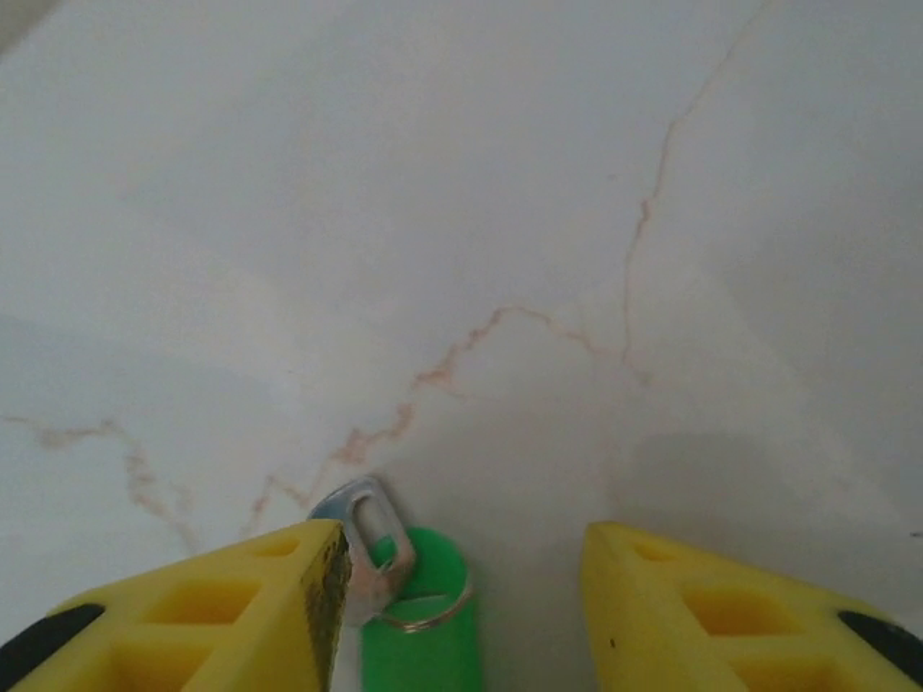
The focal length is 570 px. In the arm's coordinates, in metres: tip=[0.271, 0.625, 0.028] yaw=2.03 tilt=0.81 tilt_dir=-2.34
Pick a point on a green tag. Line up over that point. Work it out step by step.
Green tag: at (421, 627)
Going straight down, the gripper lands at: (482, 545)
Offset right in the picture ≈ -0.010 m
Offset up in the picture ≈ -0.013 m
Picture right, in the arm's axes = (cos(yaw), sin(yaw)) = (cos(2.03), sin(2.03)) = (-0.443, 0.896)
Picture up, in the arm's axes = (-sin(yaw), cos(yaw)) = (-0.896, -0.443)
Move = offset right · picture right + offset up · picture up = -0.010 · (-0.443, 0.896) + (-0.013) · (-0.896, -0.443) = (0.016, -0.003) m
Target = tip + move = (0.271, 0.625) + (0.016, -0.003) = (0.287, 0.622) m
Length of the move = √(0.016² + (-0.003)²) = 0.016 m
Lined up before moving (within 0.02 m)? 0.016 < 0.02, so yes
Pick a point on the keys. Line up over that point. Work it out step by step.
Keys: at (368, 535)
Going straight down, the gripper lands at: (482, 545)
Offset right in the picture ≈ -0.023 m
Offset up in the picture ≈ 0.001 m
Picture right, in the arm's axes = (cos(yaw), sin(yaw)) = (cos(2.03), sin(2.03)) = (-0.443, 0.896)
Picture up, in the arm's axes = (-sin(yaw), cos(yaw)) = (-0.896, -0.443)
Move = offset right · picture right + offset up · picture up = -0.023 · (-0.443, 0.896) + 0.001 · (-0.896, -0.443) = (0.009, -0.021) m
Target = tip + move = (0.271, 0.625) + (0.009, -0.021) = (0.280, 0.604) m
Length of the move = √(0.009² + (-0.021)²) = 0.023 m
Lined up before moving (within 0.02 m)? 0.023 ≥ 0.02, so no
